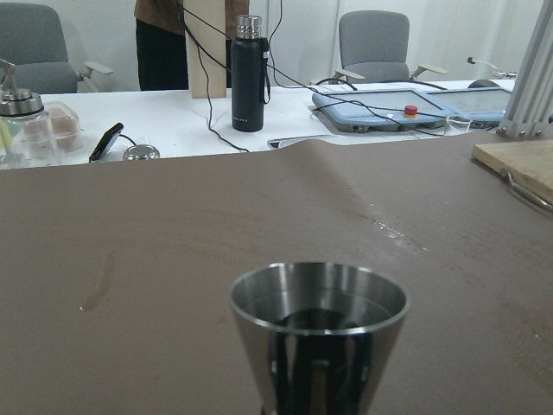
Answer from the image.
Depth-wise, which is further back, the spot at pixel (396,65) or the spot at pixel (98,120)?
the spot at pixel (396,65)
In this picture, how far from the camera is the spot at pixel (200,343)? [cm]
26.8 cm
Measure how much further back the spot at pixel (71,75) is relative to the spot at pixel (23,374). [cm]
163.1 cm
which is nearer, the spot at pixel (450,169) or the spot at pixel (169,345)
the spot at pixel (169,345)
